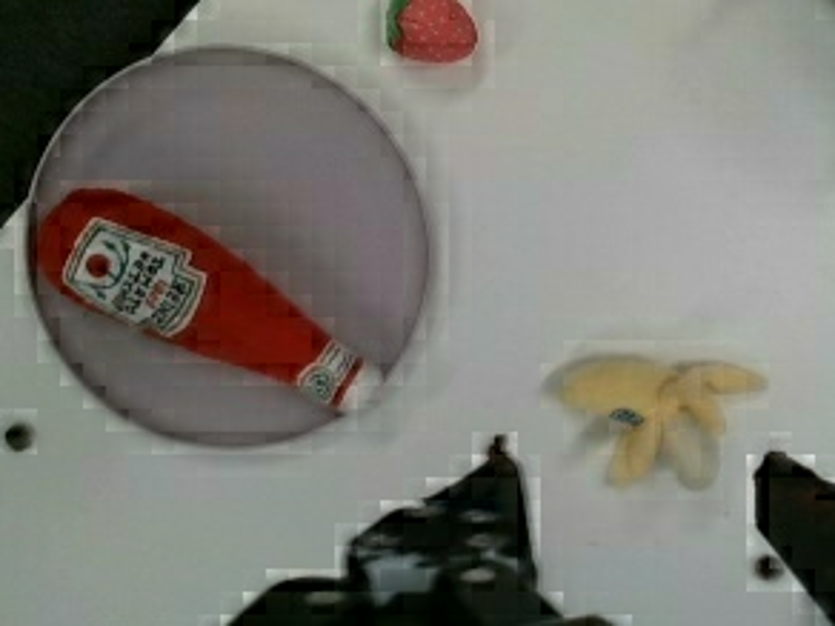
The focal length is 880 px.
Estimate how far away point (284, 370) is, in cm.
51.7
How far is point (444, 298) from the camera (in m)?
0.572
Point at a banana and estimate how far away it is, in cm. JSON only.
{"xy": [653, 410], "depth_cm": 57.4}
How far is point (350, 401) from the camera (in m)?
0.546
